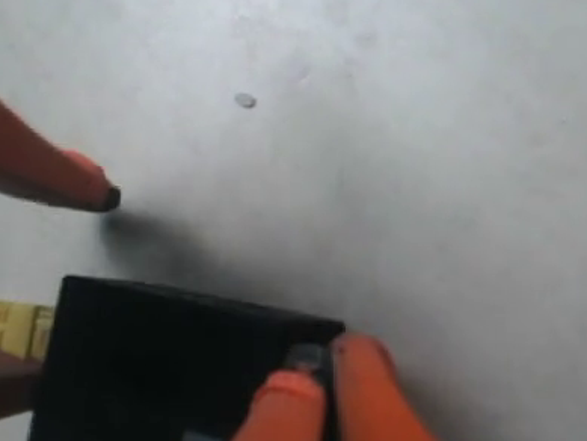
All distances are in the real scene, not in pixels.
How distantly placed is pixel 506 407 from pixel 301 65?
8.3 cm

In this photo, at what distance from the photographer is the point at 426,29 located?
5.82 inches

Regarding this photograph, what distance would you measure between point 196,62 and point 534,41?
81mm

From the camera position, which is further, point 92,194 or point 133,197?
point 133,197

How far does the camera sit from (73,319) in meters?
0.136

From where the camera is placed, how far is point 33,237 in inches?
7.78

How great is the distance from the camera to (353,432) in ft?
0.290

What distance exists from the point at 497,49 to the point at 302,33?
4.5cm

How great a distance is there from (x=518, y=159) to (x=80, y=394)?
0.088 meters

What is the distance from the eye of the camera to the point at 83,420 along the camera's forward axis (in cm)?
13.2

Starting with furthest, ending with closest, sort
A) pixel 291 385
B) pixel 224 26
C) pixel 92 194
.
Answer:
1. pixel 224 26
2. pixel 92 194
3. pixel 291 385

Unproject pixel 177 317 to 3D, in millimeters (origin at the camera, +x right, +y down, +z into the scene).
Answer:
(-19, 16, 125)

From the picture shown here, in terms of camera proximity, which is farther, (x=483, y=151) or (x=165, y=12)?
(x=165, y=12)

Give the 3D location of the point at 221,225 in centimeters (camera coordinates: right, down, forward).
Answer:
(-1.6, 0.1, 16.6)

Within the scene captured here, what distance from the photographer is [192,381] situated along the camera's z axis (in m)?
0.122

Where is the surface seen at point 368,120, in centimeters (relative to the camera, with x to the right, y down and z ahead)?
(1.5, -2.1, 15.1)

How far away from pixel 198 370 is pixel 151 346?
1.0 cm

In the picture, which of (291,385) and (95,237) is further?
(95,237)

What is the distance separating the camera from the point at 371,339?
0.129 meters

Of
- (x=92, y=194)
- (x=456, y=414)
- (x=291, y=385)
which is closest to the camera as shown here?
(x=291, y=385)

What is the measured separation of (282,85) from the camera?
164 millimetres

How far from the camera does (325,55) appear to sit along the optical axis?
0.160m

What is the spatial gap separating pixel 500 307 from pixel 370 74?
0.055 meters
